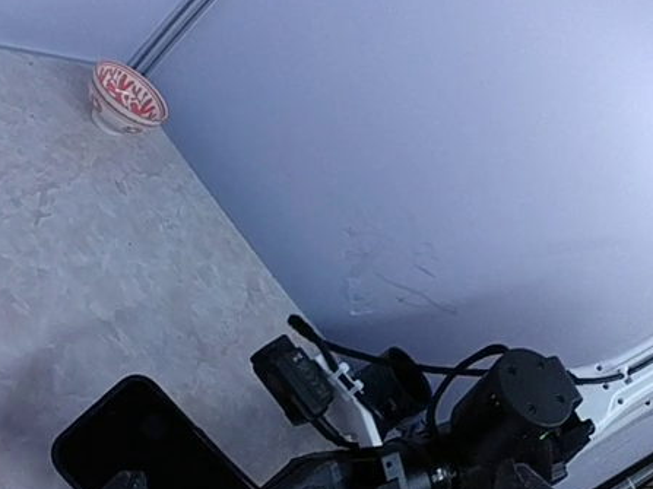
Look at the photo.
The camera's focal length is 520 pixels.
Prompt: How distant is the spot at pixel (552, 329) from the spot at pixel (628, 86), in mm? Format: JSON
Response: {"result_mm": 347}

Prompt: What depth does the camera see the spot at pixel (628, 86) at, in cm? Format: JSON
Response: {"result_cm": 58.7}

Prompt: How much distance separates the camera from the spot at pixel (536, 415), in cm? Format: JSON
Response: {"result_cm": 25.4}

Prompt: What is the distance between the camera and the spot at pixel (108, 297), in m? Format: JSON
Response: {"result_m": 0.430}

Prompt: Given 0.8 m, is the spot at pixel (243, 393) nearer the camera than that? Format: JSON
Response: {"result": true}

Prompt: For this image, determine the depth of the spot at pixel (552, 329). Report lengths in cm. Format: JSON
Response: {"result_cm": 66.3}

